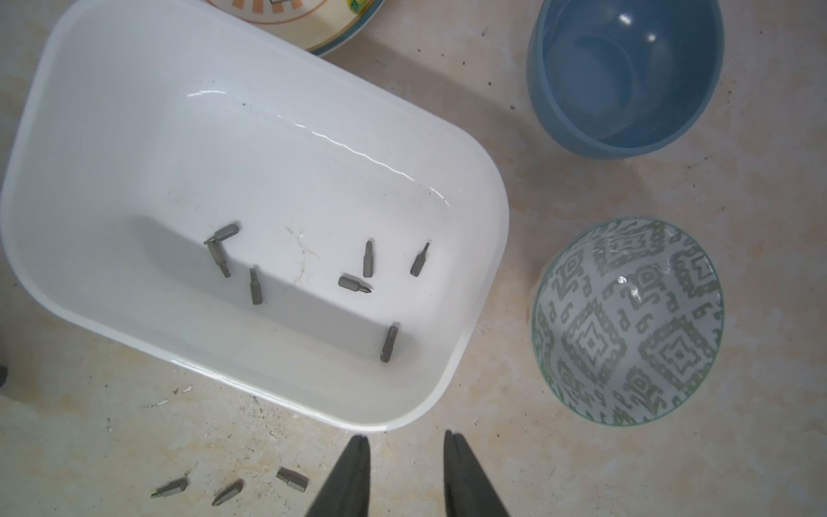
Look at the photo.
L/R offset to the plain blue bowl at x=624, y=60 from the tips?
right by 15.1 centimeters
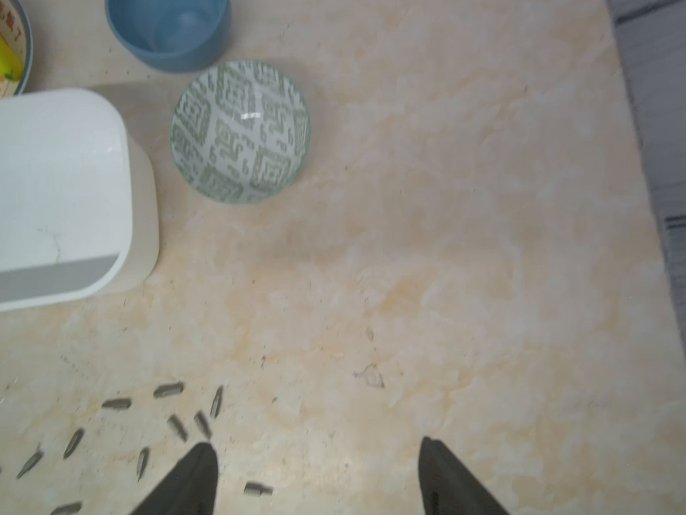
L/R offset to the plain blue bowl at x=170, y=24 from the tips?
left by 16.7 centimeters
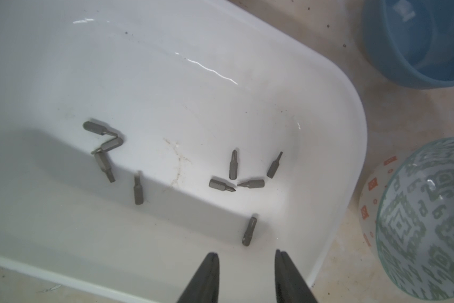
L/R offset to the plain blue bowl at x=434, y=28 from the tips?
right by 17.4 centimeters
